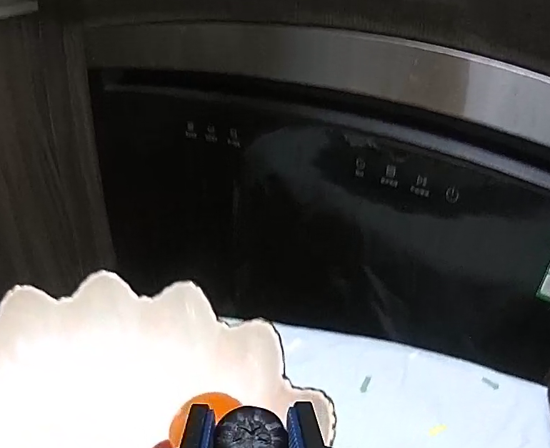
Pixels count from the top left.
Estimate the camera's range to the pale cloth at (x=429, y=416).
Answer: 26.9 cm
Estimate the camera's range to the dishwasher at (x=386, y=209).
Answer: 38.2 cm
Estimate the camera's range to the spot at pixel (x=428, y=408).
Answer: 27.5 cm
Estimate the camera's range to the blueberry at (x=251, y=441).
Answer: 10.5 cm
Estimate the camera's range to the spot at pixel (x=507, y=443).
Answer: 24.1 cm
